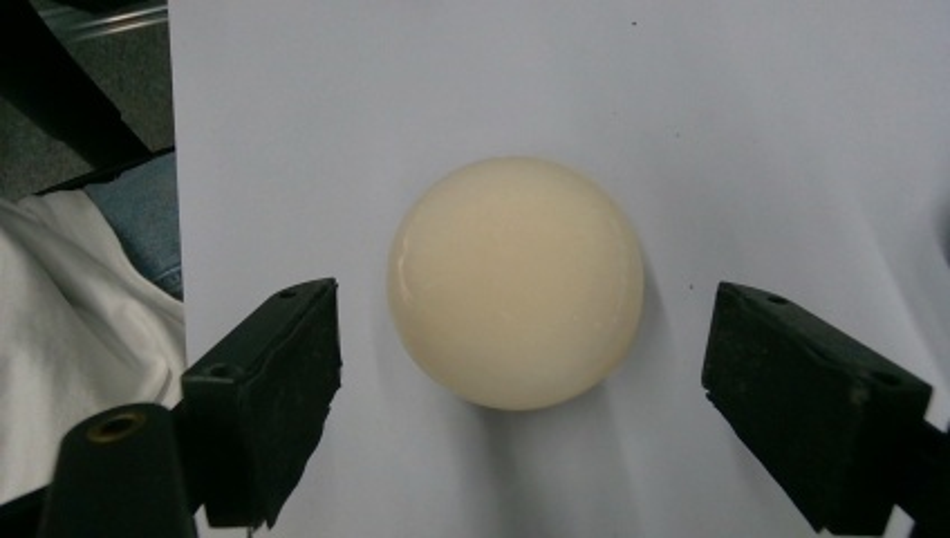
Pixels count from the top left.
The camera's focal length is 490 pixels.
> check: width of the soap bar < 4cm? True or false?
False.
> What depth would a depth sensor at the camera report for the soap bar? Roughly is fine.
11cm.
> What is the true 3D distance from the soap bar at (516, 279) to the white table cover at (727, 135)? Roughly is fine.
10cm.
